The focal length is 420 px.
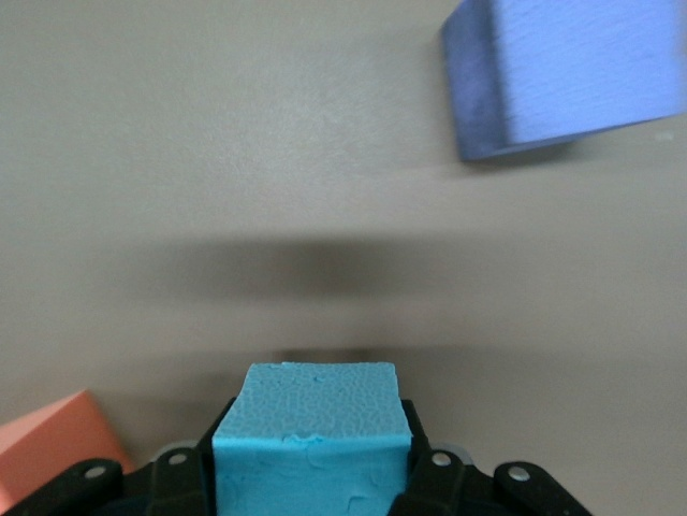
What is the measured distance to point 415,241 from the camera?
202 mm

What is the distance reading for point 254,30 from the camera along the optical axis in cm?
18.5

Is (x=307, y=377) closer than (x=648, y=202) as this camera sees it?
Yes

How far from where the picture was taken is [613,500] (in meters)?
0.229

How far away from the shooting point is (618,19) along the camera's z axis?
133 mm

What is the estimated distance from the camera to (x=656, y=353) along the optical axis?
21.6cm

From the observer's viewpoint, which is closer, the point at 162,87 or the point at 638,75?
the point at 638,75

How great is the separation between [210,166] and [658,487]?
292 mm

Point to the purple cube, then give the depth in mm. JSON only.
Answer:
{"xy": [569, 69], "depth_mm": 136}

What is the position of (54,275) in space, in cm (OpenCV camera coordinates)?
(-14.1, 0.6, 19.8)

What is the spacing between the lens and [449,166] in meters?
0.197

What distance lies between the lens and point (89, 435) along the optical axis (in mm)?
195

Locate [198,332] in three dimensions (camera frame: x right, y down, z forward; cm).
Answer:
(-7.4, 3.5, 20.5)

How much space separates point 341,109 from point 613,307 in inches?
6.64

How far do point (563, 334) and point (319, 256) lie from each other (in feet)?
0.430

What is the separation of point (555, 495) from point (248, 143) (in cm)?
17.3

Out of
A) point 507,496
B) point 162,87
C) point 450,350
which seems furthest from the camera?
point 450,350

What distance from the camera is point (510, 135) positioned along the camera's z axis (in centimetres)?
14.1
